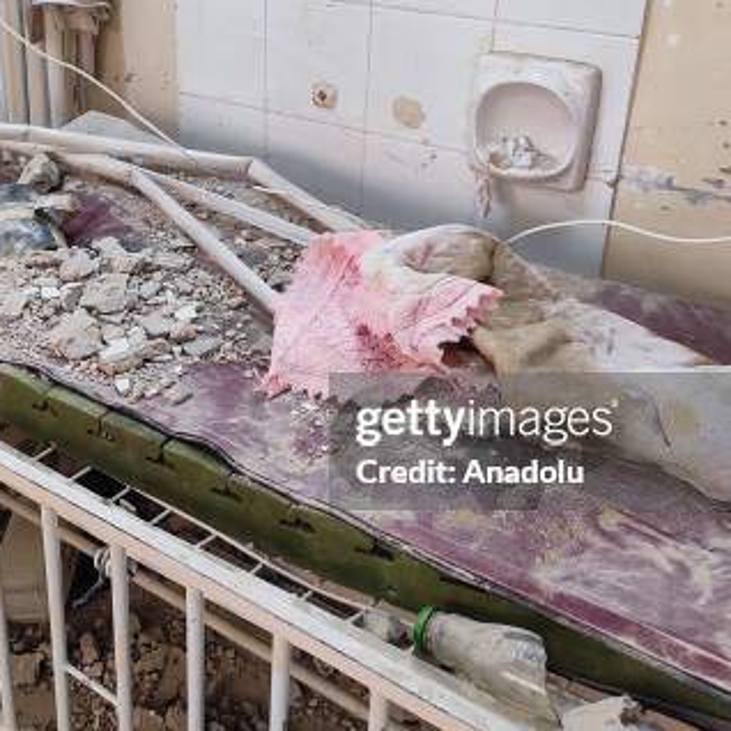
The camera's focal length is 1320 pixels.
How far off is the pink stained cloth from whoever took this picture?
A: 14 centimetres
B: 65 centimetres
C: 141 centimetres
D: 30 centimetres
C
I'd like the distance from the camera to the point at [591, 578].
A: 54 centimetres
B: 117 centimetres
B
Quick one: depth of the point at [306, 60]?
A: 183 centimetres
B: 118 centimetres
A
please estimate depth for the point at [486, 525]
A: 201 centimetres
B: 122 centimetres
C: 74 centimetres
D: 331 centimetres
B
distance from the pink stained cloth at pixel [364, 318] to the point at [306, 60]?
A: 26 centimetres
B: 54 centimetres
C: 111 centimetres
B
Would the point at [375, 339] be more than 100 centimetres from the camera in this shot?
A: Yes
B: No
A
